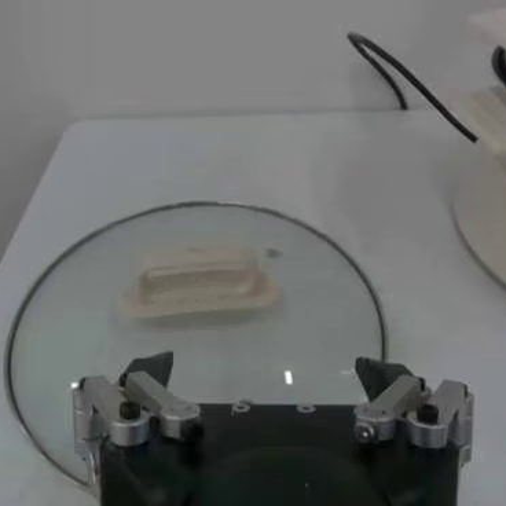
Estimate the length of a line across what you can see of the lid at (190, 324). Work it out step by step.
Physical size ≈ 27.0 cm
Edges: (5, 379), (363, 274)
Apparent size = √((363 - 5)² + (379 - 274)²) = 373 px
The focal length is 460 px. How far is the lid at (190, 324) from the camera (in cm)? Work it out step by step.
Depth = focal length × physical size / apparent size = 460 × 27.0 / 373 = 33.3 cm
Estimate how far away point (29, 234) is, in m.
0.408
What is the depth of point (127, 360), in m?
0.304
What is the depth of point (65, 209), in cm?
43.4
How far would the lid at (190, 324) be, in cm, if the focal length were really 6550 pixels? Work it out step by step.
Depth = focal length × physical size / apparent size = 6550 × 27.0 / 373 = 474.1 cm
